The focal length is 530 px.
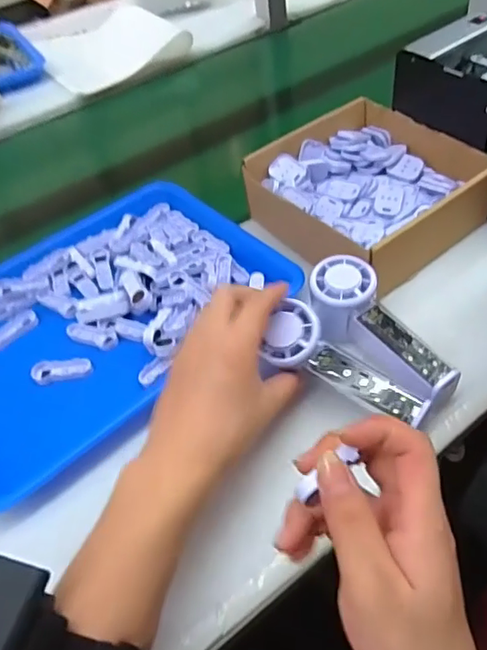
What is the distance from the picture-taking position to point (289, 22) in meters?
0.980

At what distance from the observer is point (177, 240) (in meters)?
0.595

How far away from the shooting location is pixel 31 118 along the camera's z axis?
82.7 centimetres

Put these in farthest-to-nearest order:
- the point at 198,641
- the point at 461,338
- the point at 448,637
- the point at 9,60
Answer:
the point at 9,60 → the point at 461,338 → the point at 198,641 → the point at 448,637

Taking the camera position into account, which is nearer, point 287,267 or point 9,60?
point 287,267

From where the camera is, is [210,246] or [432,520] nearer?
[432,520]

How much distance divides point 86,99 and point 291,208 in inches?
18.81

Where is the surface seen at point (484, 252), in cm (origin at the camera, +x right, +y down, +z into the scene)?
(25.1, -7.4, 52.9)

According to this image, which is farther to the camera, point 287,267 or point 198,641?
point 287,267

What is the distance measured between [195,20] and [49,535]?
0.900 meters

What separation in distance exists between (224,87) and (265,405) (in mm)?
845

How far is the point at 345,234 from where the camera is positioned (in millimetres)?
525

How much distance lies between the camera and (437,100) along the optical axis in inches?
22.64

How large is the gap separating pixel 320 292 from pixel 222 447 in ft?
0.576

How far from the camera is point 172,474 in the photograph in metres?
0.320

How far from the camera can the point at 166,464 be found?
326mm

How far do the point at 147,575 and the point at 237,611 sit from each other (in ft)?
0.276

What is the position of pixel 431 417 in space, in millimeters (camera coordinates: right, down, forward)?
(152, 75, 410)

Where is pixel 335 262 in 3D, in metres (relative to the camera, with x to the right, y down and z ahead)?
(0.084, -0.055, 0.468)

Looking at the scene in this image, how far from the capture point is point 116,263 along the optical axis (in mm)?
553

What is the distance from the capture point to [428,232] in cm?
49.4

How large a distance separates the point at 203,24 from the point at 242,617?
37.57 inches

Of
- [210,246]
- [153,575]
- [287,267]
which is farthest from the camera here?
[210,246]
